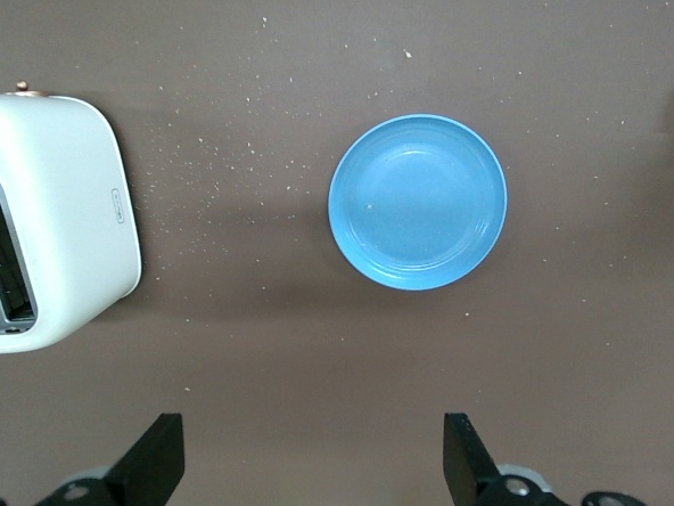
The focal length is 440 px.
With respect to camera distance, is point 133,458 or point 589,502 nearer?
point 589,502

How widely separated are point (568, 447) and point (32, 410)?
2.446ft

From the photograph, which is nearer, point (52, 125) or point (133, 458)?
point (133, 458)

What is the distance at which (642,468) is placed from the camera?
0.614 m

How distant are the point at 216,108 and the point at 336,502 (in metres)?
0.562

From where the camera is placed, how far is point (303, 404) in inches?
23.39

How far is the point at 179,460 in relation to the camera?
14.8cm

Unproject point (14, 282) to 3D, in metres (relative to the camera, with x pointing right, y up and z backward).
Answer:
(-0.286, -0.026, -0.391)

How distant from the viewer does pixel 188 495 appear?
0.644m

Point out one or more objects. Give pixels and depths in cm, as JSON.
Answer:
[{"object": "white toaster", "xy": [56, 223], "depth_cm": 37.8}]

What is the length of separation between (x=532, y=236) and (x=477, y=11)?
25.6cm

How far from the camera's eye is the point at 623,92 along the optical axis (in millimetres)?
474

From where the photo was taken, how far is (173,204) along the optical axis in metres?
0.519

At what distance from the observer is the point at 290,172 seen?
507 mm

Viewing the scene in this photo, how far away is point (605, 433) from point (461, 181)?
416 mm

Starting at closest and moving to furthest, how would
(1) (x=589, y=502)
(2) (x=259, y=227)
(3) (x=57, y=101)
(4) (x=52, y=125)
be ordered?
(1) (x=589, y=502) → (4) (x=52, y=125) → (3) (x=57, y=101) → (2) (x=259, y=227)

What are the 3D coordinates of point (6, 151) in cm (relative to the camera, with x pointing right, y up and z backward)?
(-25.8, 7.9, -34.5)

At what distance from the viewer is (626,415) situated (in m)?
0.589
